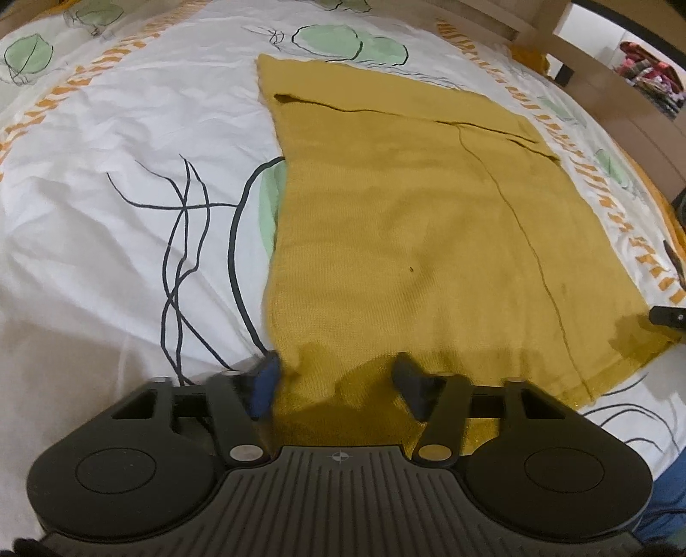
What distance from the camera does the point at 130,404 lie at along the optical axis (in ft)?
0.24

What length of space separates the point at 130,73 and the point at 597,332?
0.57 m

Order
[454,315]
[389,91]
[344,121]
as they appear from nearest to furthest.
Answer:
[454,315] → [344,121] → [389,91]

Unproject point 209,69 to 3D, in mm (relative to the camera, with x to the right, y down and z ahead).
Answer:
(-159, -267, 300)

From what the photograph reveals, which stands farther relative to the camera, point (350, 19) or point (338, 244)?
point (350, 19)

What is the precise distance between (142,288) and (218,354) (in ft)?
0.16

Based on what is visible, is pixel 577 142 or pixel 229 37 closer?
pixel 229 37

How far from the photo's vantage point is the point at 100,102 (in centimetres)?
22.1

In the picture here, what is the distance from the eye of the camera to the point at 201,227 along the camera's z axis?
16.6 centimetres

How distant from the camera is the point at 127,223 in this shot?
14.8cm

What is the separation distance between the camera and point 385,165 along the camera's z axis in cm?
23.5

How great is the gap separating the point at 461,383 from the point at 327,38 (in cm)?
63.0

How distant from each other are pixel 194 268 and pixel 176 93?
9.09 inches

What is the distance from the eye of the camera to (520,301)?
0.19 m

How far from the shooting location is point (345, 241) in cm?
17.8

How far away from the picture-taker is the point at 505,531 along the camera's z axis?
3.6cm

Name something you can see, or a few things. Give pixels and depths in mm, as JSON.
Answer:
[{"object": "bedsheet", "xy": [107, 180], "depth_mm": 160}, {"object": "mustard-yellow knit garment", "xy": [412, 223], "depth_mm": 202}]

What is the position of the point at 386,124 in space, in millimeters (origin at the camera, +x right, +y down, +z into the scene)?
(46, -159, 281)
